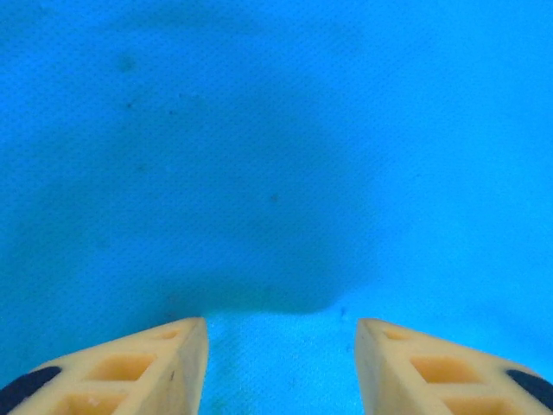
What's the 3D distance the spot at pixel (x=243, y=112) to the spot at pixel (x=551, y=318)? 134 millimetres
What's the 3D distance the spot at pixel (x=445, y=322) to the spot at pixel (x=344, y=382)? 40 millimetres
What's the 3D distance the spot at pixel (x=544, y=160) to the spot at pixel (x=121, y=376)? 142 millimetres
what is distance of the spot at pixel (x=243, y=112) to the camera 92 millimetres
how far away is the spot at pixel (x=551, y=318) from the camera in this shot 125 millimetres
